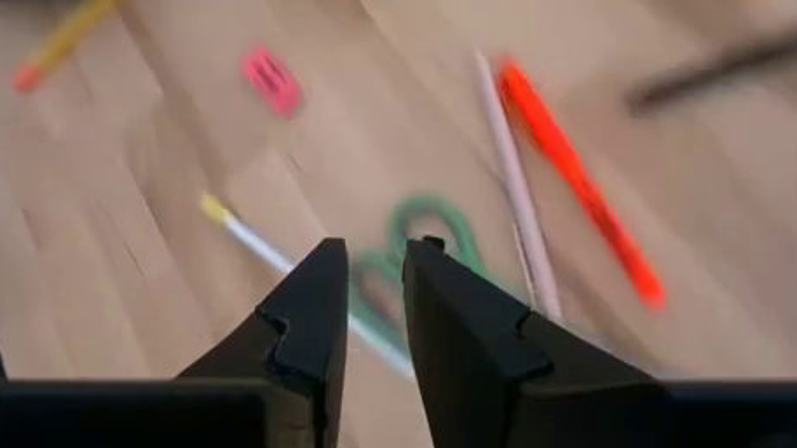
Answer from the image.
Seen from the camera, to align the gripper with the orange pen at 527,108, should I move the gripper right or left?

Right.

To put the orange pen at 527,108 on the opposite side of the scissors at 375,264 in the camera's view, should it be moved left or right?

Left.

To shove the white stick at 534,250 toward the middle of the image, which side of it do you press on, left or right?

Right.

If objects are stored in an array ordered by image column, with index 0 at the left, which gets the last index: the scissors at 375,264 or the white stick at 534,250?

The white stick.

